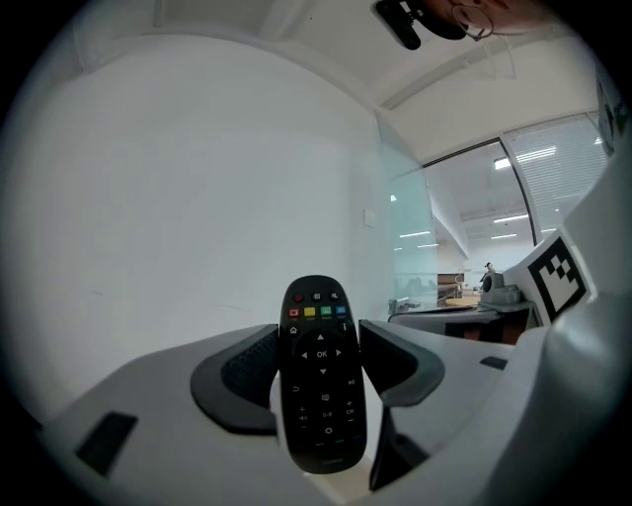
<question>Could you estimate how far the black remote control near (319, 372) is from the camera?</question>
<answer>Around 9.0 cm.</answer>
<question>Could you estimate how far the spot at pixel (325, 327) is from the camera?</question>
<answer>Around 10.0 cm.</answer>
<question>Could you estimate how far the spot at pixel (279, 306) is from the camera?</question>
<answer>Around 46.7 cm.</answer>
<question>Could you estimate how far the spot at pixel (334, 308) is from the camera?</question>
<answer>Around 10.6 cm.</answer>
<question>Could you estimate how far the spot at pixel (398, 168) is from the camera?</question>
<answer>Around 87.7 cm.</answer>
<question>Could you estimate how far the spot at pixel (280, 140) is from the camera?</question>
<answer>Around 50.4 cm.</answer>
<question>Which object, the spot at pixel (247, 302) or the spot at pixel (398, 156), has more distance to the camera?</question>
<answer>The spot at pixel (398, 156).</answer>
